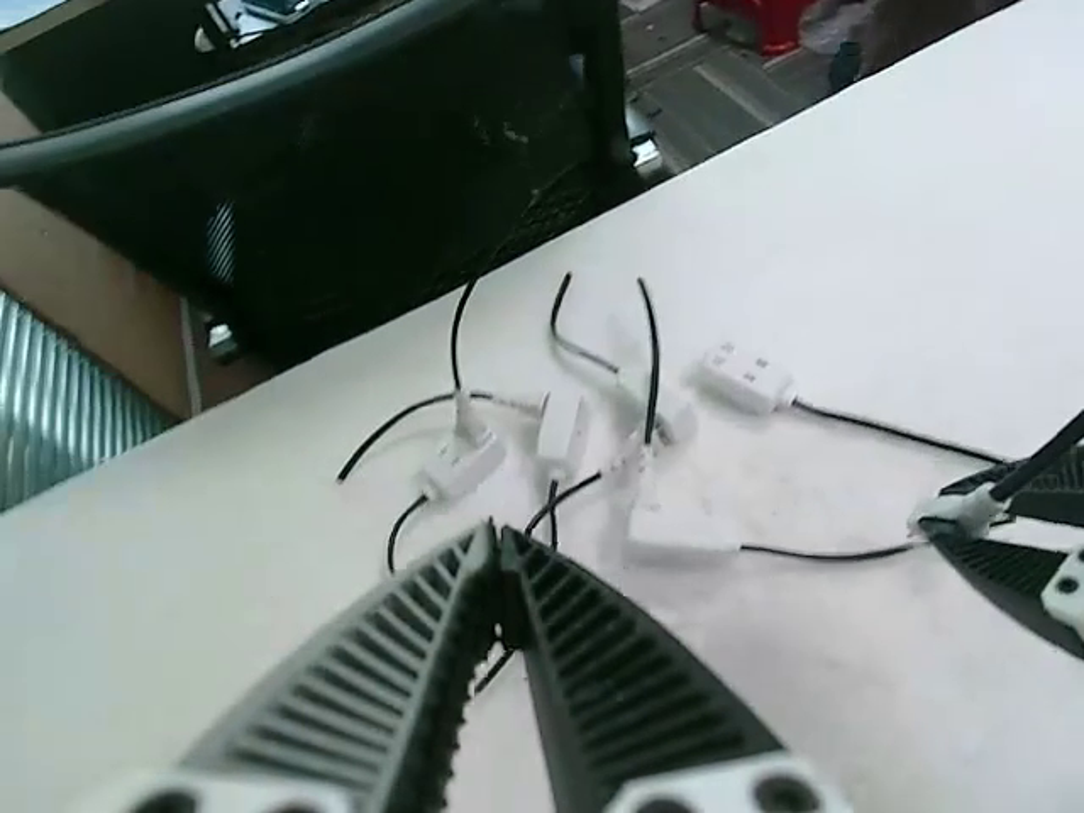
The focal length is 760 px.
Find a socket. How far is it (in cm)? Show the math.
Pixel: (747, 376)
Endpoints: (700, 362), (792, 401)
Apparent size = √((792 - 700)² + (401 - 362)²) = 100 px
True size ≈ 5.6 cm
Distance = focal length × true size / apparent size = 760 × 5.6 / 100 = 42.6 cm
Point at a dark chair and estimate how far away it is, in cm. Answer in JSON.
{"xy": [375, 151], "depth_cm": 61.9}
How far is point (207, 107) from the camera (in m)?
0.50
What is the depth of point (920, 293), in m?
0.46
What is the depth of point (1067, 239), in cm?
45.3
